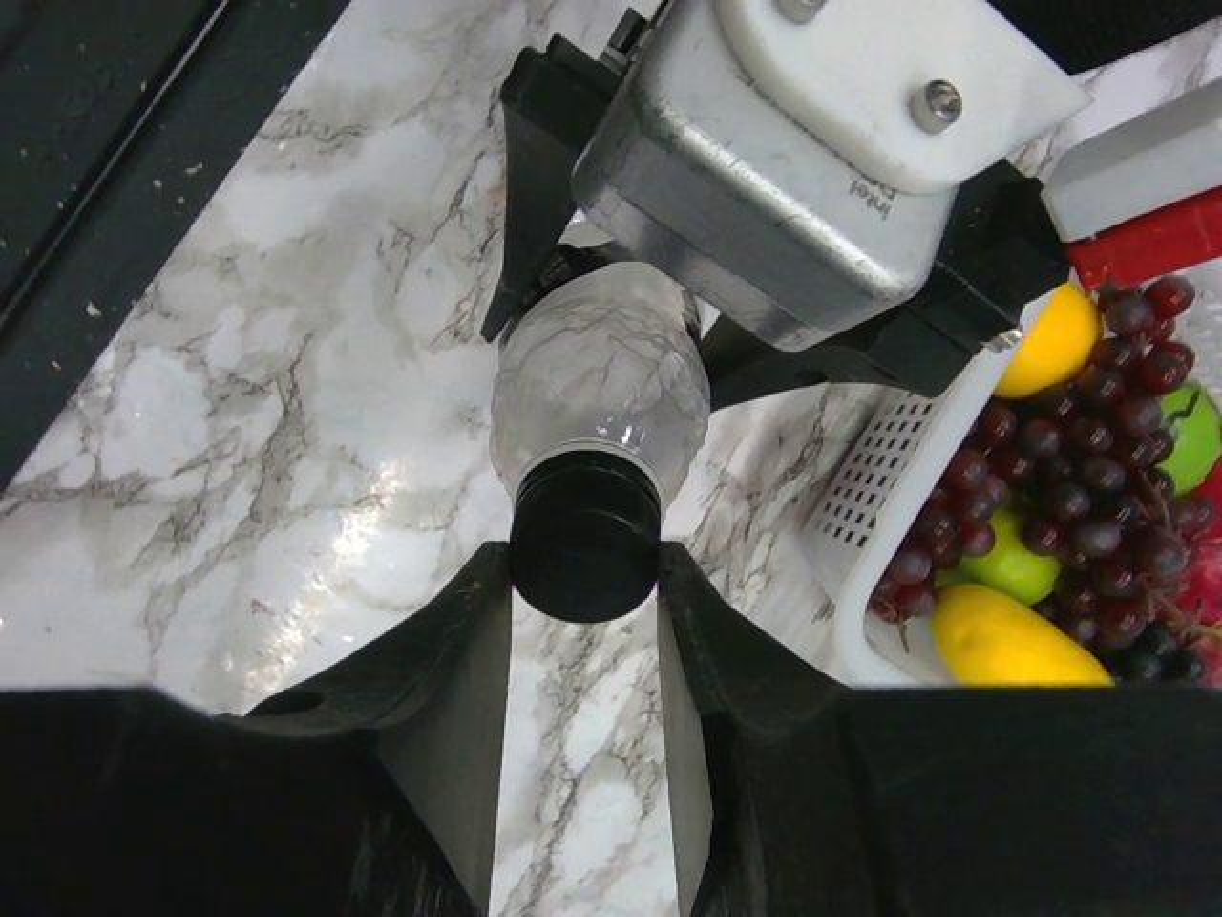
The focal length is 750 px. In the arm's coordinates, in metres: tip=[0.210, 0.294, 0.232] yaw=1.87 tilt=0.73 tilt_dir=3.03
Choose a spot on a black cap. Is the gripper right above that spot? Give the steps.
Black cap: at (583, 545)
Spot straight below the gripper: (585, 561)
Error right in the image: about -0.004 m
Error up in the image: about 0.008 m
Image right, in the arm's axes = (cos(yaw), sin(yaw)) = (cos(1.87), sin(1.87)) = (-0.295, 0.956)
Image up, in the arm's axes = (-sin(yaw), cos(yaw)) = (-0.956, -0.295)
Move = error right * image right + error up * image up = -0.004 * (-0.295, 0.956) + 0.008 * (-0.956, -0.295) = (-0.006, -0.006) m
Target = tip + move = (0.210, 0.294) + (-0.006, -0.006) = (0.204, 0.288) m
Distance to move = sqrt((-0.006)^2 + (-0.006)^2) = 0.008 m
Lined up (within 0.02 m)? 0.008 < 0.02, so yes
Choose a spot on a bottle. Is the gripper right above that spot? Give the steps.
Bottle: at (598, 392)
Spot straight below the gripper: (585, 561)
Error right in the image: about 0.010 m
Error up in the image: about 0.030 m
Image right, in the arm's axes = (cos(yaw), sin(yaw)) = (cos(1.87), sin(1.87)) = (-0.295, 0.956)
Image up, in the arm's axes = (-sin(yaw), cos(yaw)) = (-0.956, -0.295)
Move = error right * image right + error up * image up = 0.010 * (-0.295, 0.956) + 0.030 * (-0.956, -0.295) = (-0.032, 0.001) m
Target = tip + move = (0.210, 0.294) + (-0.032, 0.001) = (0.178, 0.295) m
Distance to move = sqrt((-0.032)^2 + 0.001^2) = 0.032 m
Lined up (within 0.02 m)? 0.032 >= 0.02, so no
